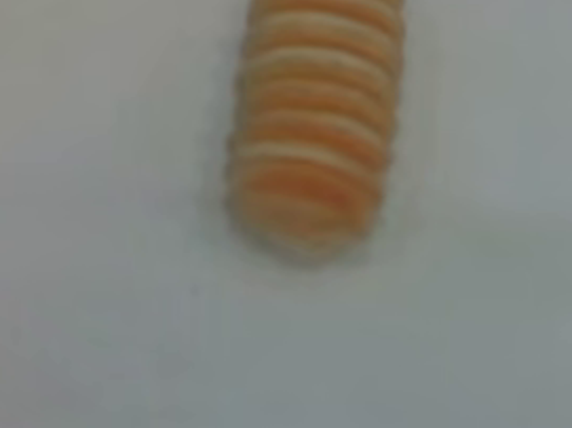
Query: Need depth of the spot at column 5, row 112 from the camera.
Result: 53.1 cm
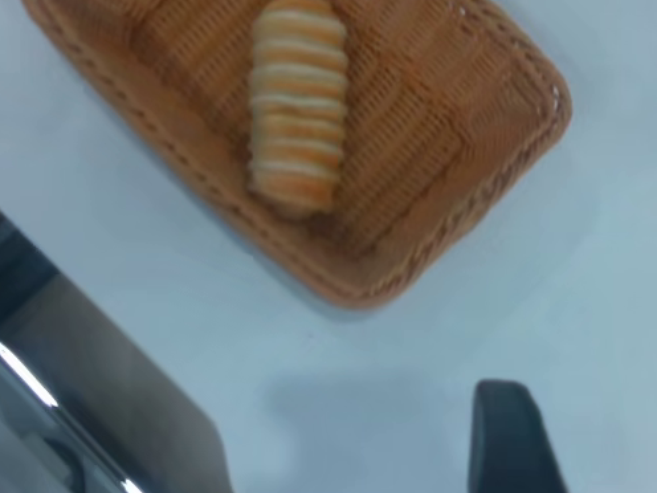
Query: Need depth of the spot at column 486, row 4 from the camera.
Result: 48.9 cm
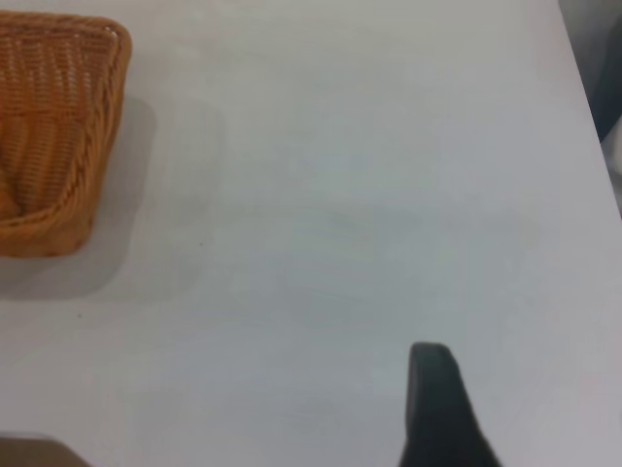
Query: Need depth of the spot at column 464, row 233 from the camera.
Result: 50.0 cm
